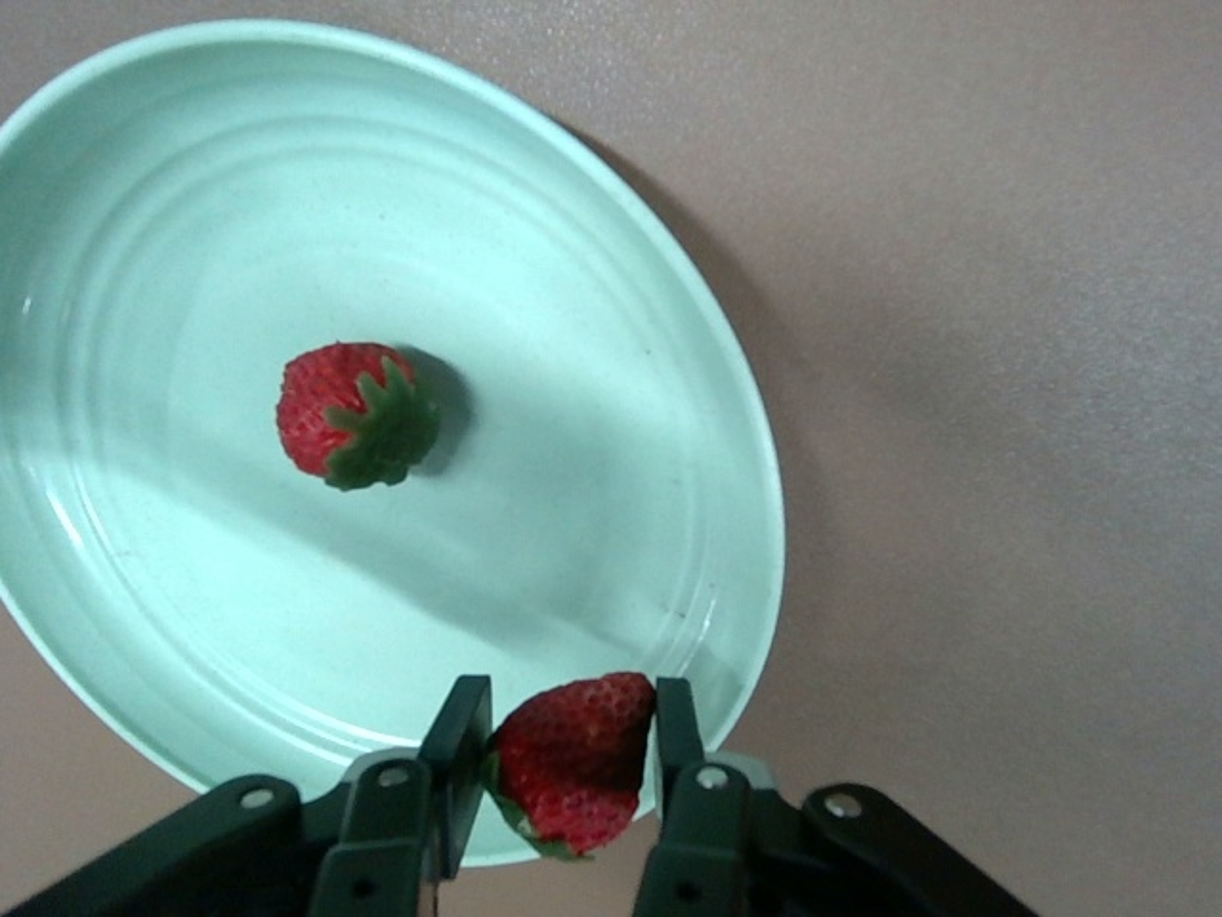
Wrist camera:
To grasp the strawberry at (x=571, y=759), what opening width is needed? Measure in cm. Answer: 3.0 cm
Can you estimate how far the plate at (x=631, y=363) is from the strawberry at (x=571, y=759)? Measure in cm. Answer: 7.8 cm
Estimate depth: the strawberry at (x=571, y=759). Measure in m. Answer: 0.137 m
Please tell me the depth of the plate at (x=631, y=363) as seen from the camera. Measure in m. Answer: 0.154 m
